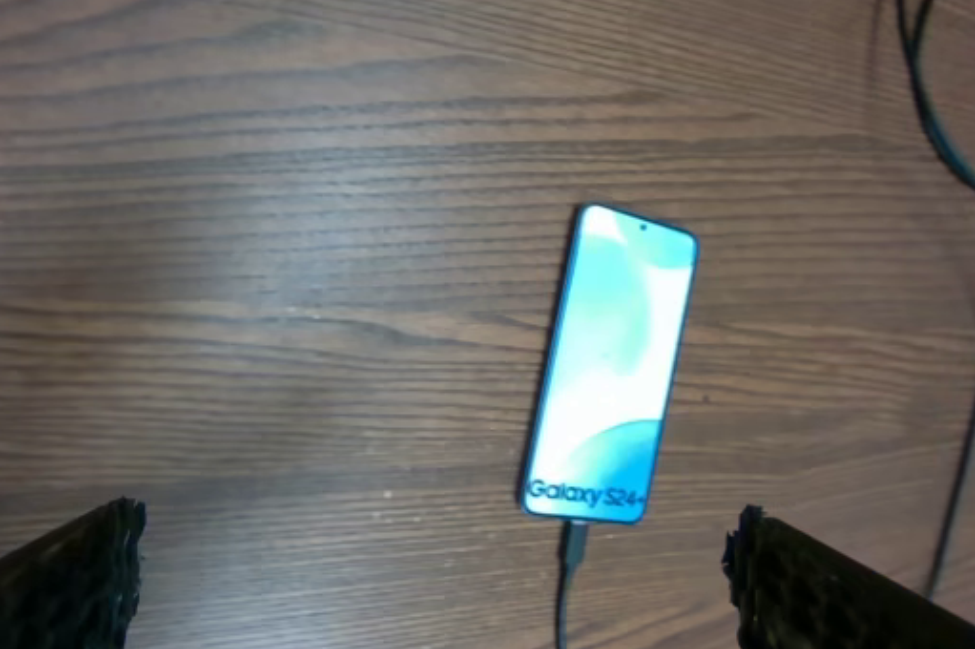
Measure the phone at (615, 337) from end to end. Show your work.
True size ≈ 15.6 cm
Edges: (578, 520), (640, 218)
Size in the image = sqrt((640 - 578)^2 + (520 - 218)^2) = 308 px
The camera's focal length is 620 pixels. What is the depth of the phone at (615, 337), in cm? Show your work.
Depth = focal length * true size / size in the image = 620 * 15.6 / 308 = 31.4 cm
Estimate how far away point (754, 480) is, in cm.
36.7
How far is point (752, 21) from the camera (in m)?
0.344
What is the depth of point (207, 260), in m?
0.249
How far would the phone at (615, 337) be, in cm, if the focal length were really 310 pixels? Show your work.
Depth = focal length * true size / size in the image = 310 * 15.6 / 308 = 15.7 cm
